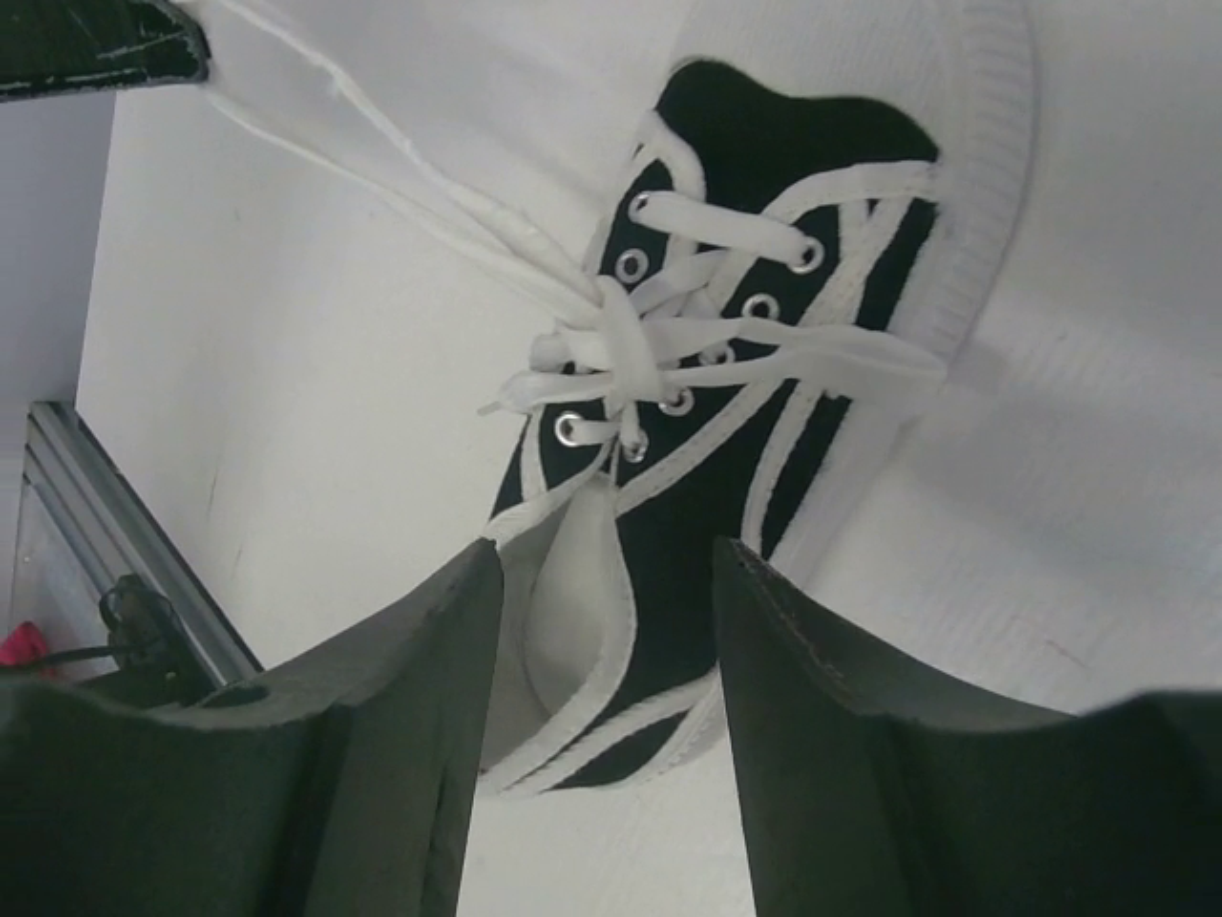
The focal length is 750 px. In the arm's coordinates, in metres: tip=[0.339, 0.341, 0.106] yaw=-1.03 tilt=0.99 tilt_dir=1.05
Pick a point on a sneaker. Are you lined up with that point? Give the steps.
Sneaker: at (799, 247)
Going straight down, the gripper lands at: (675, 539)
Offset right in the image ~ 0.022 m
Offset up in the image ~ 0.066 m
Image right, in the arm's axes = (cos(yaw), sin(yaw)) = (cos(-1.03), sin(-1.03)) = (0.515, -0.857)
Image up, in the arm's axes = (-sin(yaw), cos(yaw)) = (0.857, 0.515)
Move = offset right * image right + offset up * image up = 0.022 * (0.515, -0.857) + 0.066 * (0.857, 0.515) = (0.068, 0.015) m
New position = tip + move = (0.339, 0.341) + (0.068, 0.015) = (0.407, 0.356) m
Length of the move = sqrt(0.068**2 + 0.015**2) = 0.070 m
Lined up (within 0.02 m)? 0.070 >= 0.02, so no
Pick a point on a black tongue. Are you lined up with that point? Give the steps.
Black tongue: at (757, 138)
Going straight down, the gripper lands at: (675, 539)
Offset right in the image ~ 0.009 m
Offset up in the image ~ 0.093 m
Image right, in the arm's axes = (cos(yaw), sin(yaw)) = (cos(-1.03), sin(-1.03)) = (0.515, -0.857)
Image up, in the arm's axes = (-sin(yaw), cos(yaw)) = (0.857, 0.515)
Move = offset right * image right + offset up * image up = 0.009 * (0.515, -0.857) + 0.093 * (0.857, 0.515) = (0.084, 0.040) m
New position = tip + move = (0.339, 0.341) + (0.084, 0.040) = (0.423, 0.381) m
Length of the move = sqrt(0.084**2 + 0.040**2) = 0.093 m
Lined up (within 0.02 m)? 0.093 >= 0.02, so no
